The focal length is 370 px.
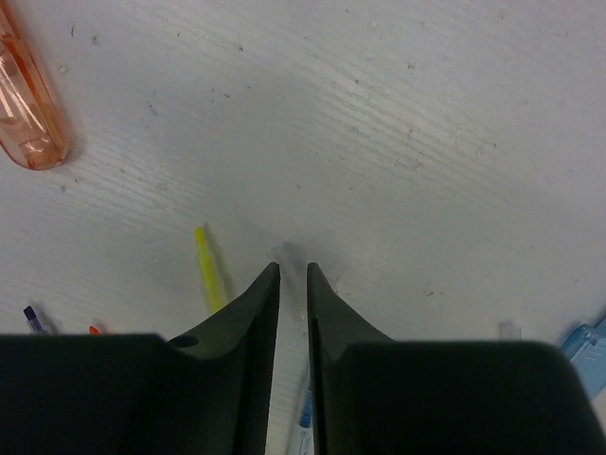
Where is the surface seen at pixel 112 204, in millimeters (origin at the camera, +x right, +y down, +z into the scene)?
(-81, -11, 150)

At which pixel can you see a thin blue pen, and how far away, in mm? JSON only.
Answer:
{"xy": [305, 417], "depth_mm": 182}

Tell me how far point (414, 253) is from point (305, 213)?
0.05 meters

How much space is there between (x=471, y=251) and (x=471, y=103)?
62 mm

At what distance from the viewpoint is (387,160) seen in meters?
0.15

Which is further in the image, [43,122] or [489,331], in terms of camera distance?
[489,331]

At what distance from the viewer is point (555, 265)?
0.17 m

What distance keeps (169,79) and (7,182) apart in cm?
7.9

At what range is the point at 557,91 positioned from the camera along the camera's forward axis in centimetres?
14.5

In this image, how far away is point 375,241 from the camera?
159mm

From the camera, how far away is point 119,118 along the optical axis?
0.14 meters

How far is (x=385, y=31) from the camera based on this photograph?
0.14m

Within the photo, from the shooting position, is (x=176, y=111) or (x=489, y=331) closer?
(x=176, y=111)

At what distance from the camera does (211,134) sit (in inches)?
5.68

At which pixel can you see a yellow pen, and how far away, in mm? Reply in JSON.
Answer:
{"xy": [206, 270], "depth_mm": 159}

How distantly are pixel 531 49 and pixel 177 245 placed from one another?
0.16 meters

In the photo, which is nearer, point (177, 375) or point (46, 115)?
point (177, 375)

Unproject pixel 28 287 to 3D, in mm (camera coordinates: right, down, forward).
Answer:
(-122, 25, 159)

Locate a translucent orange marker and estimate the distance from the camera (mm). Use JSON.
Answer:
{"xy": [28, 105], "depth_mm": 130}

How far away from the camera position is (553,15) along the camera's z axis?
0.451 feet
